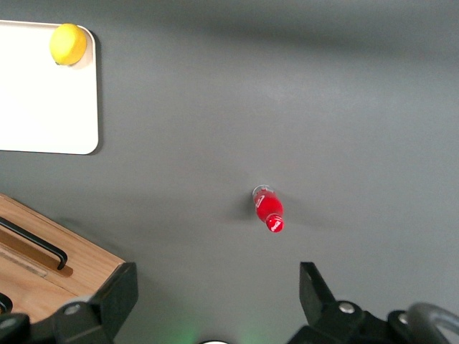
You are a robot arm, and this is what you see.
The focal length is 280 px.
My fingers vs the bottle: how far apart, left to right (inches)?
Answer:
Looks like 2.9 in right.
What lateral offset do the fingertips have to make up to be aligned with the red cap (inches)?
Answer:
3.1 in right, roughly.
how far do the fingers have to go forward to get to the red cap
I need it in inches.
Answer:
Roughly 11.8 in ahead of the tips.
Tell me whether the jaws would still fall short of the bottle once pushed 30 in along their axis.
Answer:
No
